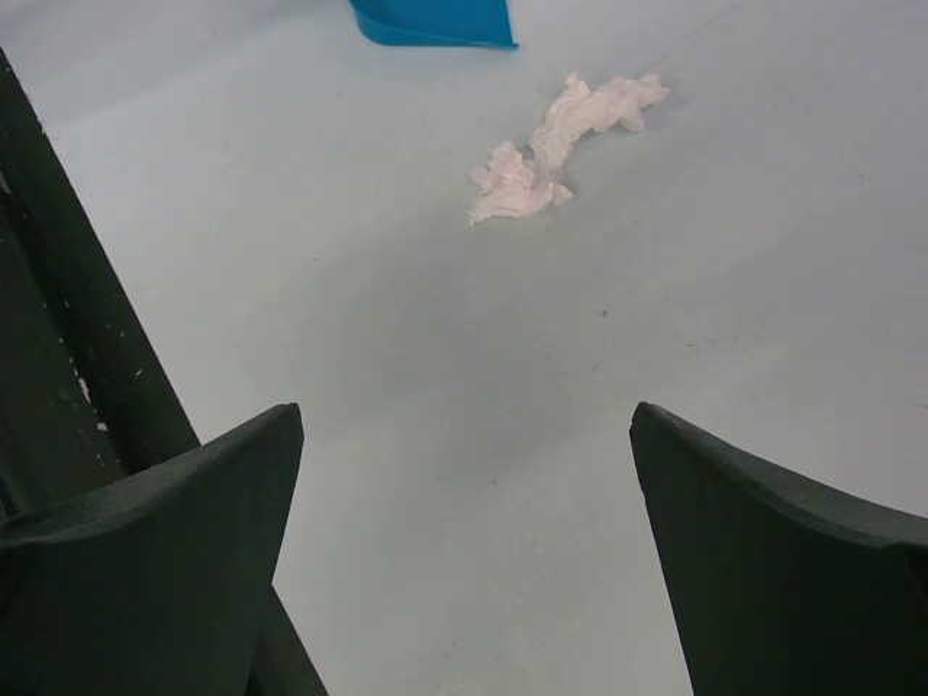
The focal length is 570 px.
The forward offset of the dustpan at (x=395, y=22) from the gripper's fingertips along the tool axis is 34.1 cm.
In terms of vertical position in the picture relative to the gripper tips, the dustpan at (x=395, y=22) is further up.
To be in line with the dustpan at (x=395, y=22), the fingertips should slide 4.6 cm left.
